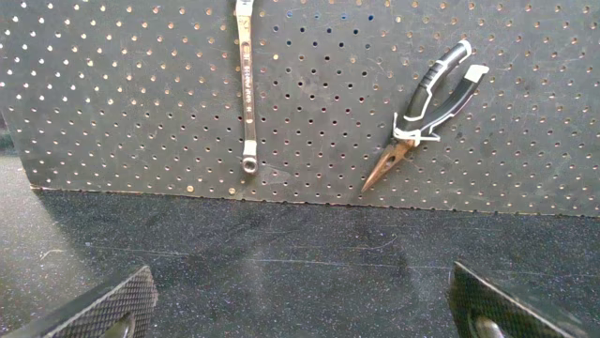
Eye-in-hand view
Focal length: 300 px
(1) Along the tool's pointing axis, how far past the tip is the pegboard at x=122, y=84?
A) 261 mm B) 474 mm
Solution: A
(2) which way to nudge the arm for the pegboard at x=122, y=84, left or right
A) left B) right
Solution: A
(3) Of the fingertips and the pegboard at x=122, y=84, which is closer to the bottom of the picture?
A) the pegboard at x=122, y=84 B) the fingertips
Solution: B
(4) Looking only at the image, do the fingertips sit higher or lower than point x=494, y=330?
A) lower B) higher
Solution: B
